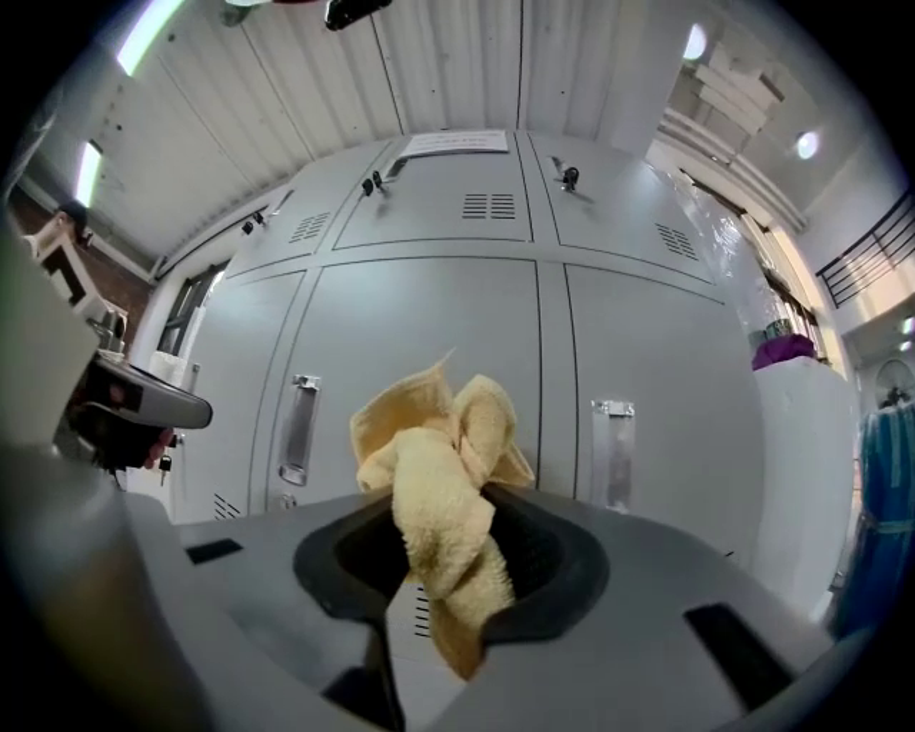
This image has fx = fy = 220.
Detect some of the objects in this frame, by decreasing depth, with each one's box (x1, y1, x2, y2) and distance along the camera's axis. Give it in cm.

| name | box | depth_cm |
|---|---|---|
| grey metal locker cabinet | [335, 133, 530, 249] | 25.1 |
| grey metal locker cabinet | [267, 259, 540, 509] | 20.3 |
| clear plastic sheet | [586, 399, 635, 513] | 15.5 |

